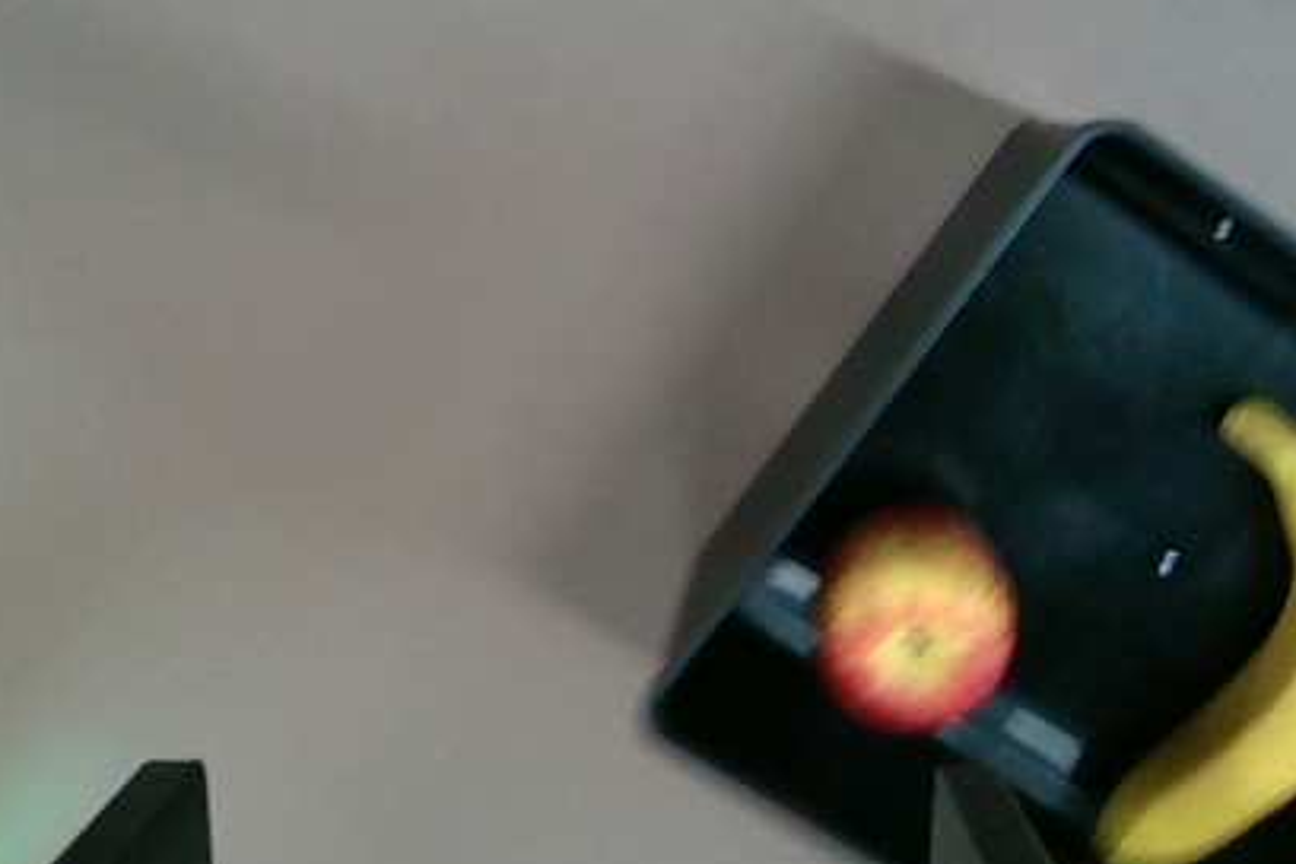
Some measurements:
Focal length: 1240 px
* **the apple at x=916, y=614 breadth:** 6.7 cm.
